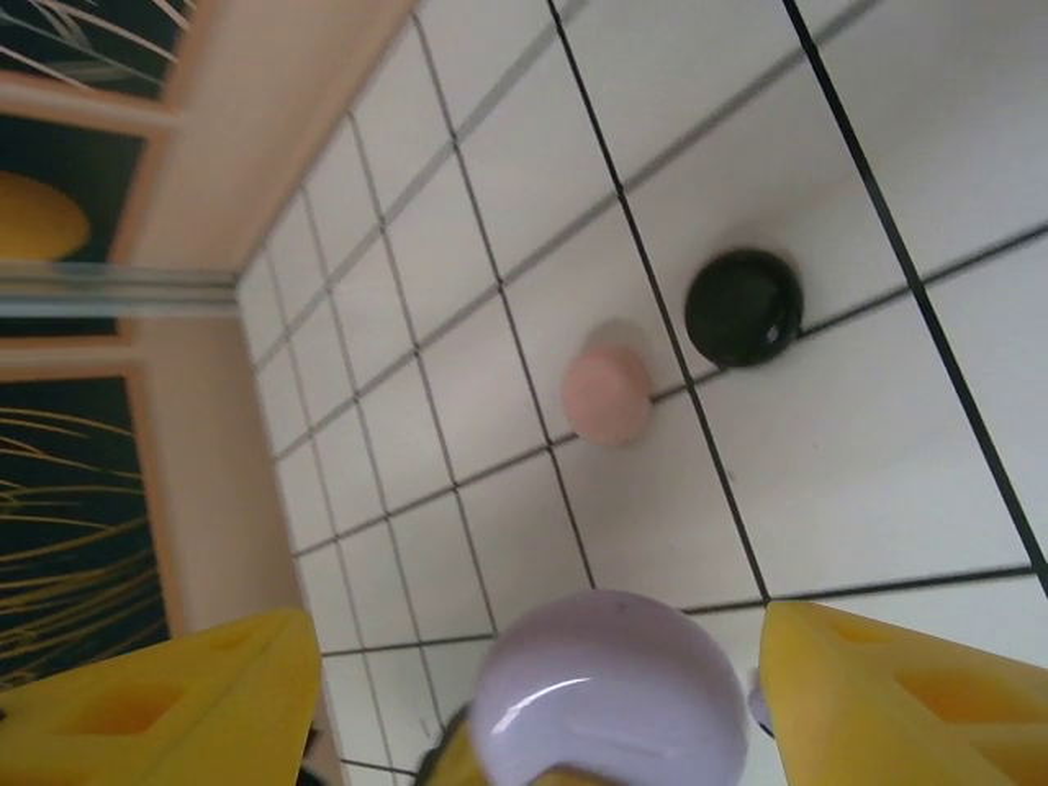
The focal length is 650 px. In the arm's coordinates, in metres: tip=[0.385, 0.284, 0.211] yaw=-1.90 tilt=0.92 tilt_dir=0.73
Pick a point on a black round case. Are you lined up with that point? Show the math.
Black round case: pixel (745, 307)
Where the gripper would land if it went straight down: (637, 599)
Offset right in the image ≈ -0.068 m (measured parallel to the ground, though from here the point appears right of the landing spot)
Offset up in the image ≈ 0.059 m
Image right, in the arm's axes = (cos(yaw), sin(yaw)) = (cos(-1.90), sin(-1.90)) = (-0.323, -0.946)
Image up, in the arm's axes = (-sin(yaw), cos(yaw)) = (0.946, -0.323)
Move = offset right × image right + offset up × image up = -0.068 × (-0.323, -0.946) + 0.059 × (0.946, -0.323) = (0.078, 0.045) m
New position = tip + move = (0.385, 0.284) + (0.078, 0.045) = (0.463, 0.329) m
Length of the move = √(0.078² + 0.045²) = 0.090 m
Lined up (within 0.02 m)? 0.090 ≥ 0.02, so no
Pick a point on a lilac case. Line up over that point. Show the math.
Lilac case: pixel (609, 688)
Where the gripper would land if it went straight down: (637, 599)
Offset right in the image ≈ 0.000 m
Offset up in the image ≈ -0.013 m
Image right, in the arm's axes = (cos(yaw), sin(yaw)) = (cos(-1.90), sin(-1.90)) = (-0.323, -0.946)
Image up, in the arm's axes = (-sin(yaw), cos(yaw)) = (0.946, -0.323)
Move = offset right × image right + offset up × image up = 0.000 × (-0.323, -0.946) + (-0.013) × (0.946, -0.323) = (-0.012, 0.004) m
New position = tip + move = (0.385, 0.284) + (-0.012, 0.004) = (0.373, 0.288) m
Length of the move = √((-0.012)² + 0.004²) = 0.013 m
Lined up to begin with (within 0.02 m)? 0.013 < 0.02, so yes
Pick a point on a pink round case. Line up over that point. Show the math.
Pink round case: pixel (608, 397)
Where the gripper would land if it went straight down: (637, 599)
Offset right in the image ≈ -0.140 m
Offset up in the image ≈ 0.022 m
Image right, in the arm's axes = (cos(yaw), sin(yaw)) = (cos(-1.90), sin(-1.90)) = (-0.323, -0.946)
Image up, in the arm's axes = (-sin(yaw), cos(yaw)) = (0.946, -0.323)
Move = offset right × image right + offset up × image up = -0.140 × (-0.323, -0.946) + 0.022 × (0.946, -0.323) = (0.066, 0.125) m
New position = tip + move = (0.385, 0.284) + (0.066, 0.125) = (0.451, 0.409) m
Length of the move = √(0.066² + 0.125²) = 0.141 m
Lined up to begin with (within 0.02 m)? 0.141 ≥ 0.02, so no
